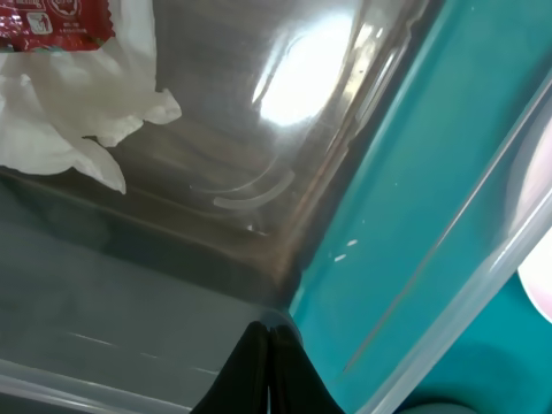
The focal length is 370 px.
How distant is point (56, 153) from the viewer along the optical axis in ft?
0.397

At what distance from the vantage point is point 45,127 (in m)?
0.117

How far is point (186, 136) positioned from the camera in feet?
0.527

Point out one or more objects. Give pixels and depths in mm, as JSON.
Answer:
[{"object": "white napkin", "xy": [40, 109], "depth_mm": 116}, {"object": "red wrapper", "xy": [6, 24], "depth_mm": 101}, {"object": "teal tray", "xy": [453, 162], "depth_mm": 180}]

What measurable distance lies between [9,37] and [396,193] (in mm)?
161

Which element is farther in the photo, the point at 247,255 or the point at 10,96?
the point at 247,255

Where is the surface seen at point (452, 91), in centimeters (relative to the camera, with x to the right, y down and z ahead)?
(7.9, -5.2, 16.7)

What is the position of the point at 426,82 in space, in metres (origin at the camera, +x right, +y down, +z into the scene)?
(0.066, -0.055, 0.164)

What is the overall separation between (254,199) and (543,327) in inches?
7.70

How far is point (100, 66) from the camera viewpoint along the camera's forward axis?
0.122 meters

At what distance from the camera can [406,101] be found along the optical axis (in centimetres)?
16.6

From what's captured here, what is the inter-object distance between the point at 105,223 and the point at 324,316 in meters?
0.121

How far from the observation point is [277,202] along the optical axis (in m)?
0.176

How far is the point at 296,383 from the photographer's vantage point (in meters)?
0.063

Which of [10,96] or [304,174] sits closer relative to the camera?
[10,96]

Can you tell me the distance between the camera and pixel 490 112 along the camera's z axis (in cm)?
17.3

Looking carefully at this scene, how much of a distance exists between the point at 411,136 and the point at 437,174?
0.082 ft

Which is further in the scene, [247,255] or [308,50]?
[247,255]
